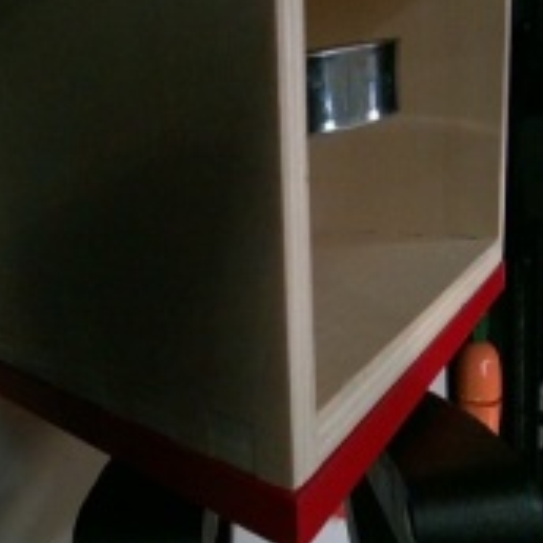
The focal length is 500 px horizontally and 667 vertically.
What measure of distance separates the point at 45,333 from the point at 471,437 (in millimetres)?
74

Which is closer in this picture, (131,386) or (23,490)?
(131,386)

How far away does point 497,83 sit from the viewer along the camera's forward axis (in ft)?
0.392

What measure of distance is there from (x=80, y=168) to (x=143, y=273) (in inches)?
0.62

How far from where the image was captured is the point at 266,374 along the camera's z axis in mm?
60

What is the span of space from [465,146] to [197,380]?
89mm

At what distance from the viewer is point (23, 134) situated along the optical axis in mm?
78

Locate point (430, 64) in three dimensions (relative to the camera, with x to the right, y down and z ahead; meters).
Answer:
(0.040, -0.039, 0.125)

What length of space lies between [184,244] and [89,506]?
35mm

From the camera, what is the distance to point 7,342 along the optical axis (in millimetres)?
89

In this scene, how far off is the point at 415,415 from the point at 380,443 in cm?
1.6

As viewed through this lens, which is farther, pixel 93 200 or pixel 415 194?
pixel 415 194

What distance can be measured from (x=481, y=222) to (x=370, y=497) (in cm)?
5.8

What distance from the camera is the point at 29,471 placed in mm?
106

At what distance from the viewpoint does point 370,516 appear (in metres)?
0.110

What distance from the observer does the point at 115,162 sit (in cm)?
6.8

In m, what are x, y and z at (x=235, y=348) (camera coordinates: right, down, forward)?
(-0.005, 0.007, 0.062)

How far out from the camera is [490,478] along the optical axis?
74 mm

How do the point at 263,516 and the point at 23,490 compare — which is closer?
the point at 263,516

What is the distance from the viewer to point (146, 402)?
0.072 m

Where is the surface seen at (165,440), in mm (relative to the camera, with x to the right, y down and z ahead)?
(-15, 19, 72)
